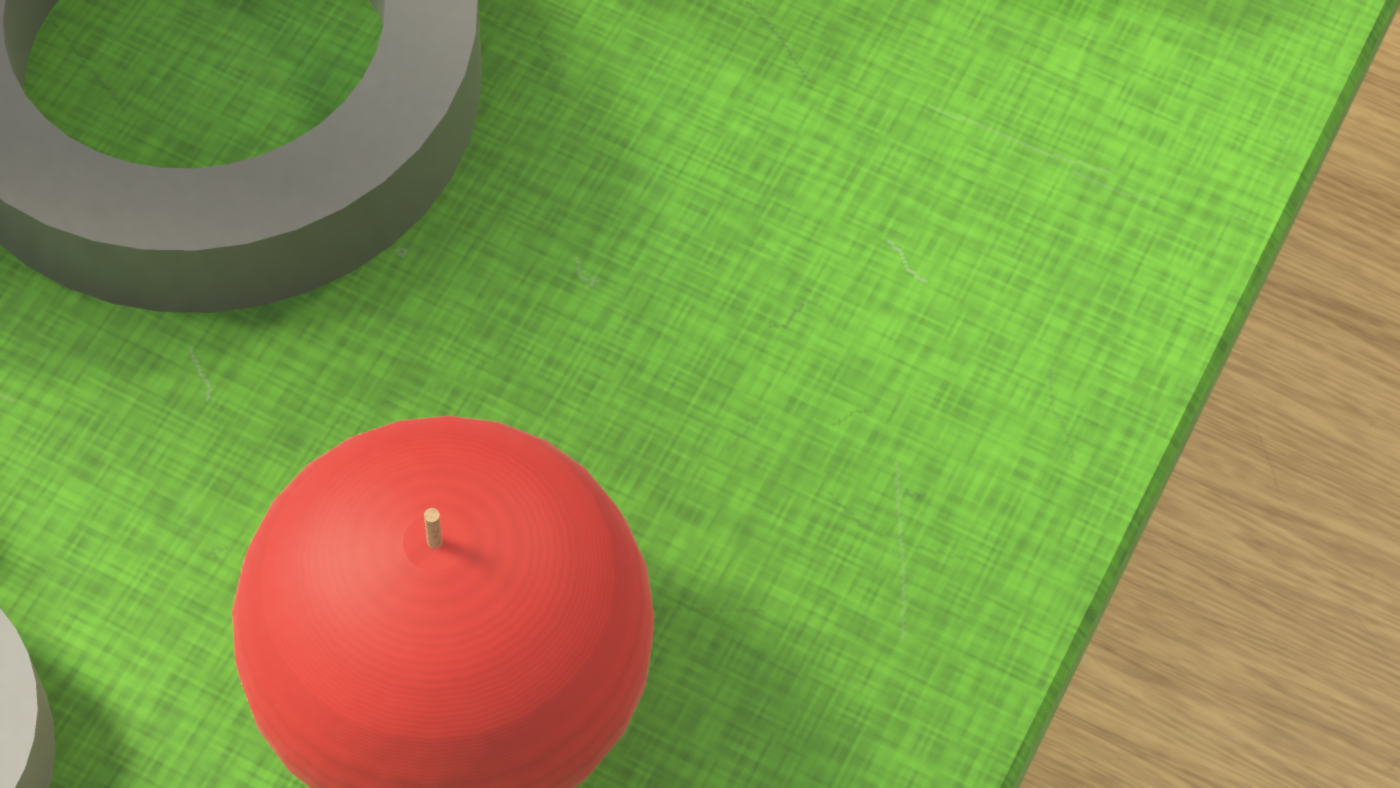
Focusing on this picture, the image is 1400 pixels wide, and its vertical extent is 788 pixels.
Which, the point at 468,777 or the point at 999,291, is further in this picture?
the point at 999,291

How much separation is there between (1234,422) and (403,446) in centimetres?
93.8

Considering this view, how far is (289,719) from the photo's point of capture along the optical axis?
1.590 ft

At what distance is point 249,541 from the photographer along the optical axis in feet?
1.813

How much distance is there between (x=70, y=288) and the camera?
57.7 cm

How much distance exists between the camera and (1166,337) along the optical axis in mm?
580

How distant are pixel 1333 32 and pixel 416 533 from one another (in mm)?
248

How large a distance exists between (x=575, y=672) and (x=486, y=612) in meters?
0.019

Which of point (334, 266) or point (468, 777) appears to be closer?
point (468, 777)

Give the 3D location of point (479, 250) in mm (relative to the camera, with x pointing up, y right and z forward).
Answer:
(29, -44, 585)

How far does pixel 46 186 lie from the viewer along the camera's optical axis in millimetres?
560

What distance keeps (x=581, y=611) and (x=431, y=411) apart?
0.313 ft

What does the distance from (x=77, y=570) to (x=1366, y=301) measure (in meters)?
0.975

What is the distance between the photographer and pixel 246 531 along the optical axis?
1.816 feet

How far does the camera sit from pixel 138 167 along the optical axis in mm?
563

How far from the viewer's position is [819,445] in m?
0.566

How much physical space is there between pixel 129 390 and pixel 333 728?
0.116m

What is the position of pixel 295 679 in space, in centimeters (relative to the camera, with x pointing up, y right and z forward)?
(-4.7, -6.7, 48.1)

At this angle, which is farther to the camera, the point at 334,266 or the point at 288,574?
the point at 334,266

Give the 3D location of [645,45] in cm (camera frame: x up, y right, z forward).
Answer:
(7.3, -1.1, 60.9)

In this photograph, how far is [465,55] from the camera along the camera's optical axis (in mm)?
578
